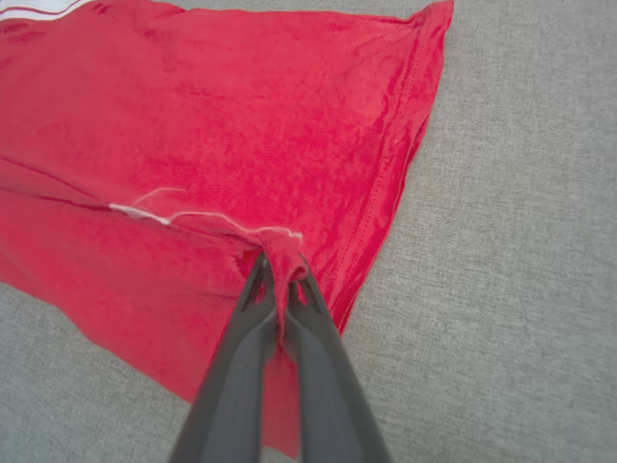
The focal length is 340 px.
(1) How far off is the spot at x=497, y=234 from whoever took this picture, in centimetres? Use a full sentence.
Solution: Along the camera's viewing axis, the spot at x=497, y=234 is 16.4 centimetres out.
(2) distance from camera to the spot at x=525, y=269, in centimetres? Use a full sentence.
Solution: The distance between the lens and the spot at x=525, y=269 is 15.8 centimetres.
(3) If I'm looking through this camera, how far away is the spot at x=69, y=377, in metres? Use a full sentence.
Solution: From where the picture was taken, the spot at x=69, y=377 is about 0.165 metres away.
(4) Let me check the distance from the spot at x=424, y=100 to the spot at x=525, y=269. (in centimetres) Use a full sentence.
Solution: The distance separating the spot at x=424, y=100 and the spot at x=525, y=269 is roughly 9.8 centimetres.
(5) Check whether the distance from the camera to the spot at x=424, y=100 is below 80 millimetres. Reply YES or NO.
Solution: NO.
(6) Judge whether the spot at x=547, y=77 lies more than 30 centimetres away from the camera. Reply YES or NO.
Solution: NO.
